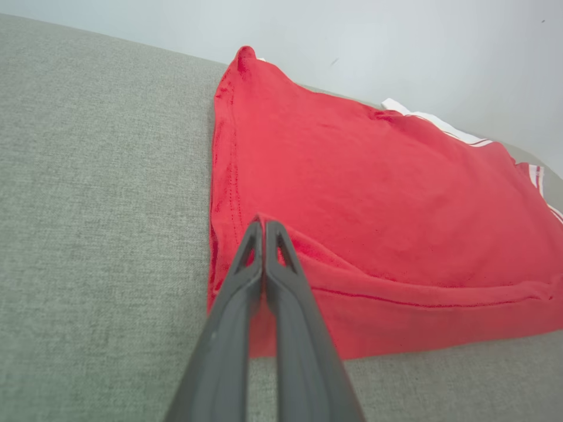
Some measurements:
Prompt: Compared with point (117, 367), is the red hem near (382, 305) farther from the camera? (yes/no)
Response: Yes

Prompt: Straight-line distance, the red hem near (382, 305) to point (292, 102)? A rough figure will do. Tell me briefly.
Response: Roughly 22 centimeters in a straight line.

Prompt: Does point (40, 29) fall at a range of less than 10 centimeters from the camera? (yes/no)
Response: No

